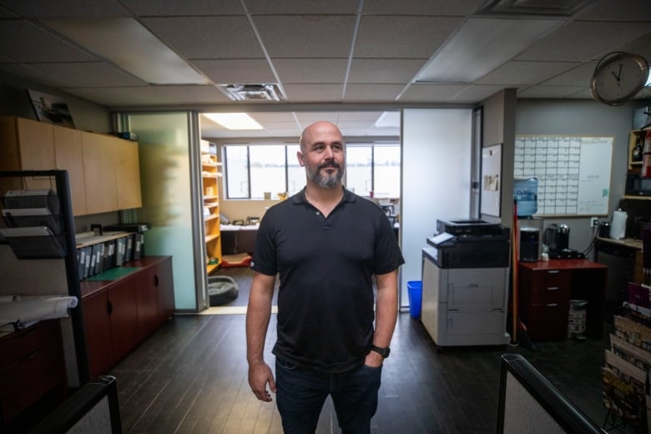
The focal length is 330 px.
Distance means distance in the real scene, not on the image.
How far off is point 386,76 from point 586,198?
2.78 m

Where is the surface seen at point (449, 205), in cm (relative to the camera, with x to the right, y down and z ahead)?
(142, -13, 375)

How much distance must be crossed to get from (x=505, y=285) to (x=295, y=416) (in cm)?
226

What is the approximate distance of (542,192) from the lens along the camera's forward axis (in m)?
3.62

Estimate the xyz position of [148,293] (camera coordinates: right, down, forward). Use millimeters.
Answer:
(-1743, 751, 3219)

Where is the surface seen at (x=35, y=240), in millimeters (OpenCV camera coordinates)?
(-1670, 137, 1886)

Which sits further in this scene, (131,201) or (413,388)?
(131,201)

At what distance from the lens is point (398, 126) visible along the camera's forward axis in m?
5.57

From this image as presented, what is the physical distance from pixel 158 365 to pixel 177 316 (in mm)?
1075

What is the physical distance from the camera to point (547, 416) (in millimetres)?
729

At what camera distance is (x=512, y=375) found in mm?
870

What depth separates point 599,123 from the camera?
11.9 feet

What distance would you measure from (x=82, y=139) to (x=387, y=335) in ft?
9.61

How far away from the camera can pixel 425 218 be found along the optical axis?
3752mm

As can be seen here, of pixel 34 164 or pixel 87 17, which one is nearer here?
pixel 87 17

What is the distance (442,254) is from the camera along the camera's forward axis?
2.79 m

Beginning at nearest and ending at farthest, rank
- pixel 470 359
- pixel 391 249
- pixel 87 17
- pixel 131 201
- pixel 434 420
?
pixel 391 249 < pixel 87 17 < pixel 434 420 < pixel 470 359 < pixel 131 201

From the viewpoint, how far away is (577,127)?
3607 mm

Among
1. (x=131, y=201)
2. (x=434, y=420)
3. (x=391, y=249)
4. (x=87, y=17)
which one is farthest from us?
(x=131, y=201)

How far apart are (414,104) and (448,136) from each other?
53 centimetres

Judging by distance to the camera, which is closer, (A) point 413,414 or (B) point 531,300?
(A) point 413,414

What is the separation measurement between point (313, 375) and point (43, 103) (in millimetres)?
3049

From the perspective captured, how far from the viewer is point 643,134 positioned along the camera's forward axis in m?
3.50
